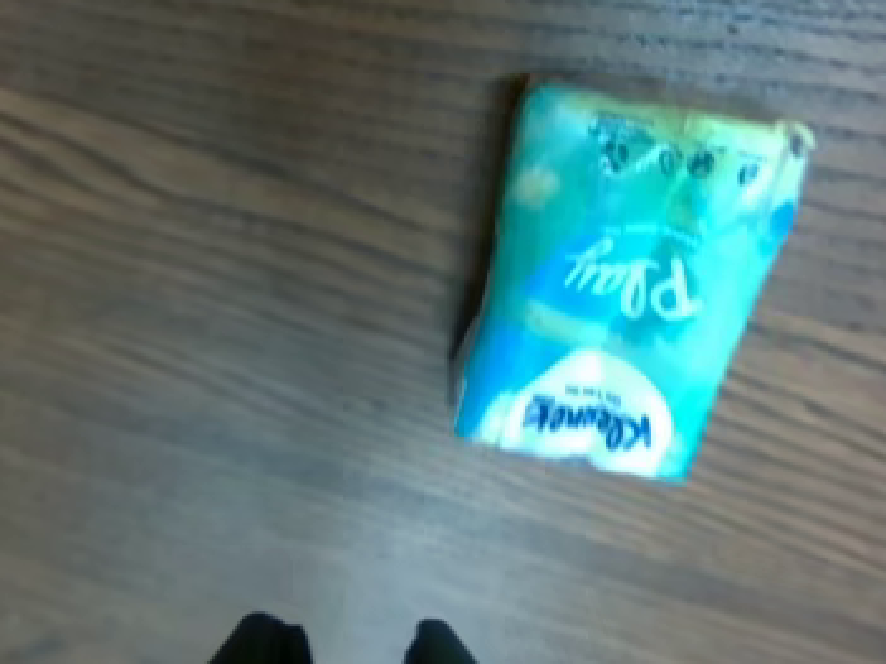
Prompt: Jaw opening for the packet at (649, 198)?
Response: Something like 4.9 cm.

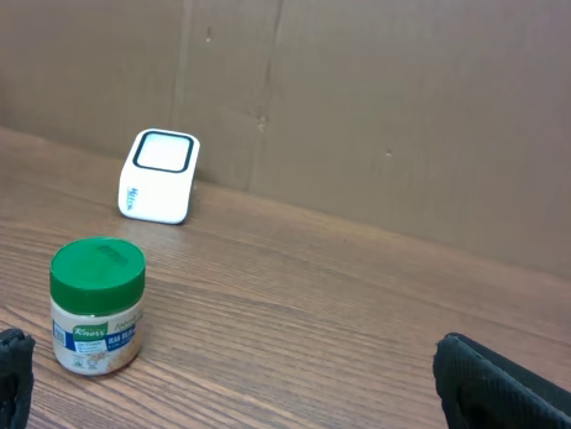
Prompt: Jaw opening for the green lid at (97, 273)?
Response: Something like 5.9 cm.

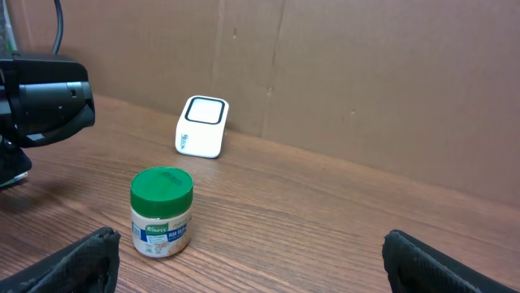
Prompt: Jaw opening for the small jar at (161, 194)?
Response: Something like 5.8 cm.

